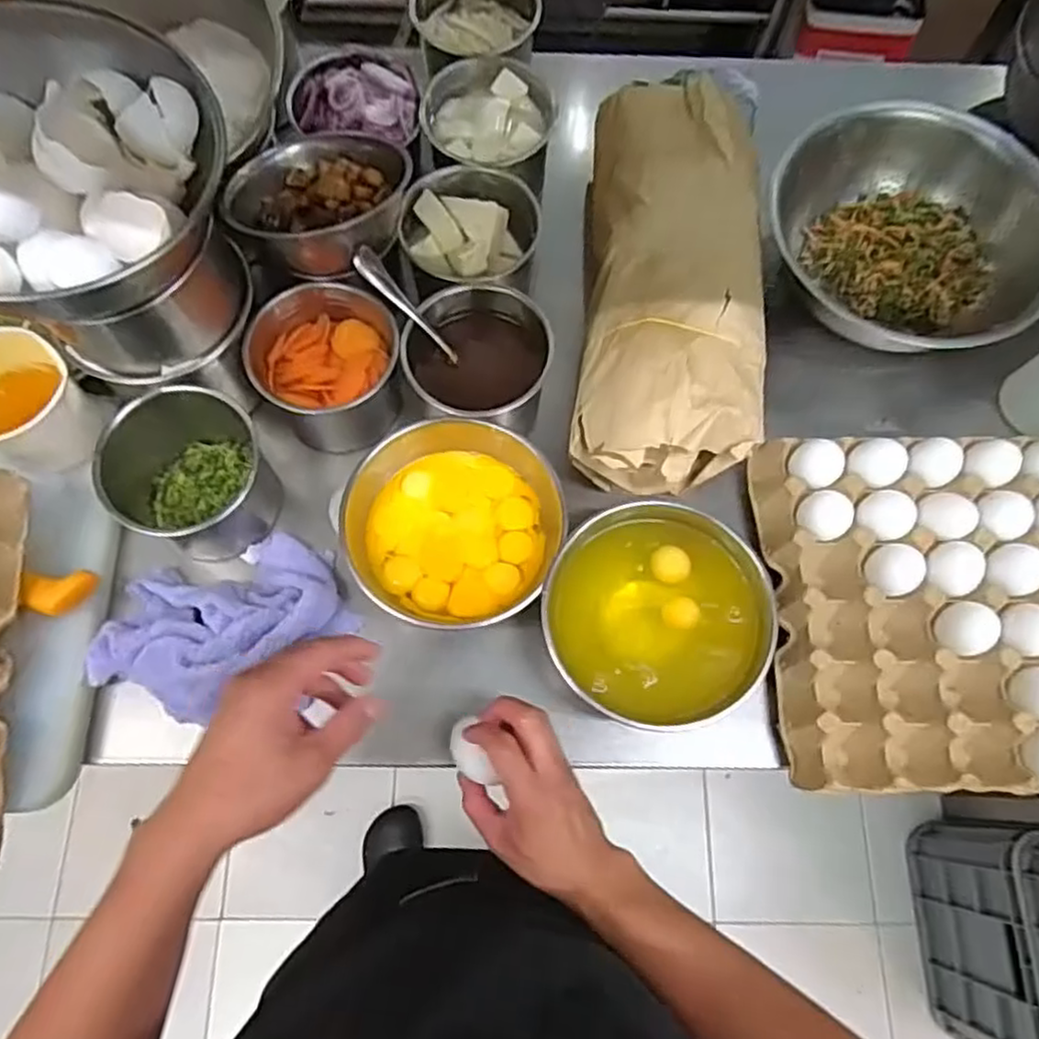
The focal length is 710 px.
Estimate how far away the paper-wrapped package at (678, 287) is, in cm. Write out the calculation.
Edge pixels: (681, 79), (659, 497)
Physical span ≈ 36.7 cm
Span in pixels = √((681 - 659)² + (497 - 79)²) = 419 px
Depth = focal length · physical span / span in pixels = 710 · 36.7 / 419 = 62.2 cm
